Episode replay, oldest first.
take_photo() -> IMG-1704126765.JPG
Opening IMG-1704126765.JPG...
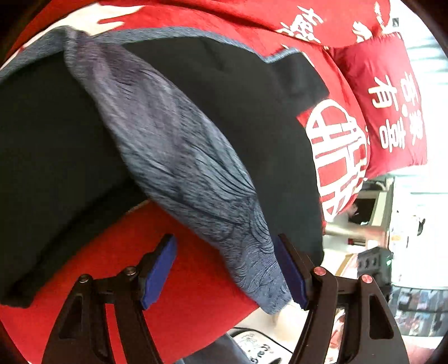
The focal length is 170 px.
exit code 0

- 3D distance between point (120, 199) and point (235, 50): 21.5 centimetres
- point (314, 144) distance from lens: 24.7 centimetres
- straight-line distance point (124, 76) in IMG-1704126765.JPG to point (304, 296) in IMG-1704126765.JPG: 17.4 centimetres
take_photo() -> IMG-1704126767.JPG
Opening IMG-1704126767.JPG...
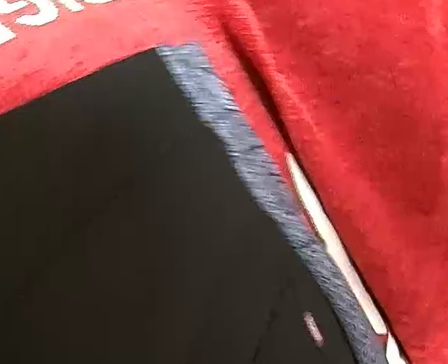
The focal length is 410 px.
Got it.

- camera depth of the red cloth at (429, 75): 28.6 centimetres
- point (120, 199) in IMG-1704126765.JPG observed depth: 10.0 centimetres
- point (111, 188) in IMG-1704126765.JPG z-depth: 9.7 centimetres
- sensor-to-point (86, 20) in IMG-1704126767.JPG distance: 20.0 centimetres
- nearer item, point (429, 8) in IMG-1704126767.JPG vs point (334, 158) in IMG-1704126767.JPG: point (429, 8) in IMG-1704126767.JPG
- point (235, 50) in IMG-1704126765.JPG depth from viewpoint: 16.9 centimetres
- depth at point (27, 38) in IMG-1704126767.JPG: 16.7 centimetres
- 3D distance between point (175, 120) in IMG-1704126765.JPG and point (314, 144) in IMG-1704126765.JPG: 22.9 centimetres
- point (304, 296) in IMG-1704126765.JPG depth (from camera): 6.5 centimetres
